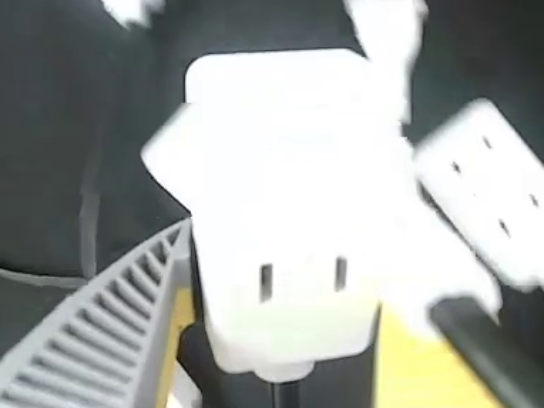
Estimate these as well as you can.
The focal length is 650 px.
Question: Please determine how far apart the white outlet block at x=278, y=164 and the loose plug at x=385, y=20 are. Reply in plain English.
Answer: Around 4.6 in.

Question: What's the range from the camera to pixel x=120, y=281? Reply in plain English.
Answer: 4.3 in.

Question: What's the depth to the white outlet block at x=278, y=164? Reply in plain English.
Answer: Somewhere near 4.2 in.

Question: How far away does the loose plug at x=385, y=20 sit from the point where this was shot? Reply in plain English.
Answer: 8.1 in, roughly.

Question: Is pixel x=195, y=238 farther from the camera than the outlet strip at x=501, y=199, or is it the other way around? Reply in plain English.
Answer: The more distant is the outlet strip at x=501, y=199.

Question: Now find how far pixel x=245, y=293 is from the outlet strip at x=501, y=199. Reply in plain English.
Answer: Around 4.4 in.

